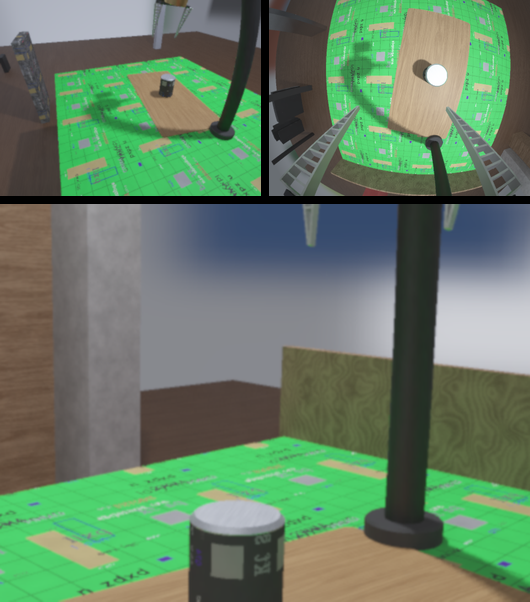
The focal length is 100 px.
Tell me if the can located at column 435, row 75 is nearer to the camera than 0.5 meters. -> Yes
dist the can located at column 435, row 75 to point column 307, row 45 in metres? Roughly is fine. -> Approximately 2.23 meters
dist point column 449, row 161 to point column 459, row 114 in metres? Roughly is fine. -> Approximately 0.32 meters
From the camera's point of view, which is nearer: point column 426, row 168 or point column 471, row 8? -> Point column 471, row 8
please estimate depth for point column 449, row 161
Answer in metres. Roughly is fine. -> Approximately 0.50 meters
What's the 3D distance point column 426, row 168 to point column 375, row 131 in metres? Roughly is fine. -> Approximately 0.40 meters
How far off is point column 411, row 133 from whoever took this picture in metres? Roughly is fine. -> Approximately 0.48 meters
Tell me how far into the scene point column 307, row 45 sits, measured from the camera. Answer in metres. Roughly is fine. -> Approximately 1.20 meters
